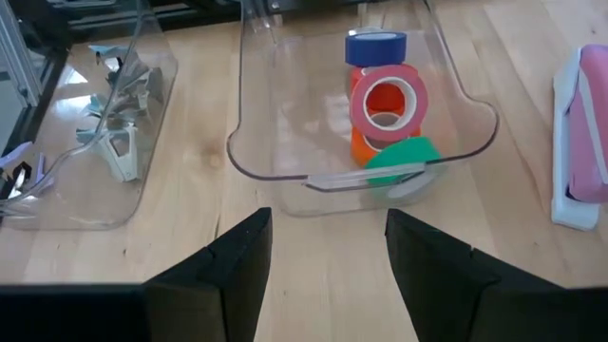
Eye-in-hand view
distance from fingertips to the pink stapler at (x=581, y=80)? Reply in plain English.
Measured from the fingertips, the pink stapler is 11.6 inches away.
